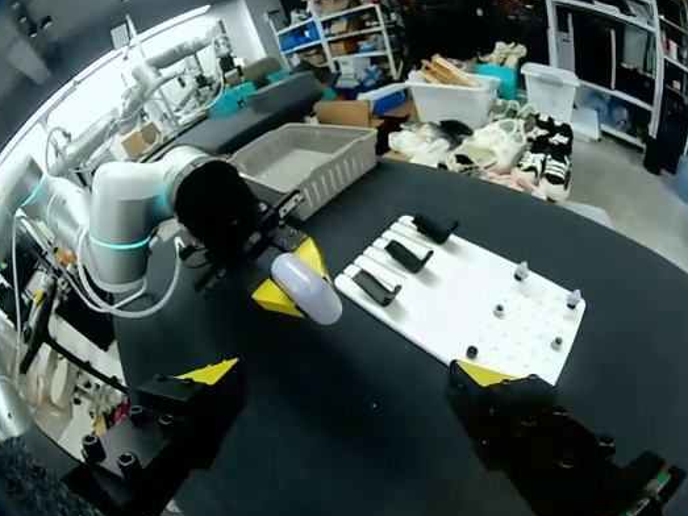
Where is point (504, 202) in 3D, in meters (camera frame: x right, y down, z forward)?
(0.266, -0.094, 0.400)

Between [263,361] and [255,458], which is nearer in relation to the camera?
[255,458]

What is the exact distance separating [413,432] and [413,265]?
19.3 cm

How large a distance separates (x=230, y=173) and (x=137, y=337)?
1.400 ft

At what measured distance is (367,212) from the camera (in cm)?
46.9

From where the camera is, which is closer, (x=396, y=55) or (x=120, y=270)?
(x=120, y=270)

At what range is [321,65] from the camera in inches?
140.83

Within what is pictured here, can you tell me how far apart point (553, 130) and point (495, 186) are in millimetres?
835

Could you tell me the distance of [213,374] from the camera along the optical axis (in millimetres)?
83

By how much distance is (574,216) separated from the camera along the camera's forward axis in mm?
335

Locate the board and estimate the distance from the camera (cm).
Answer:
[474, 288], 30.4 cm

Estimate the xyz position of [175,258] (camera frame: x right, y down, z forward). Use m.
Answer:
(-0.386, 0.000, 0.554)

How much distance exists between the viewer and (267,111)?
1.259 m

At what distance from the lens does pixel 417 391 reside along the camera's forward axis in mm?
253

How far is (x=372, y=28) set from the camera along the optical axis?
256.0cm

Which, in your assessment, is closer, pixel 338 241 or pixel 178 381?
pixel 178 381

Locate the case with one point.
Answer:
(305, 288)

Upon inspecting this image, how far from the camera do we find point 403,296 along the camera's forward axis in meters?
0.328

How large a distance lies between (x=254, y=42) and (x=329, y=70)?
160.2 centimetres
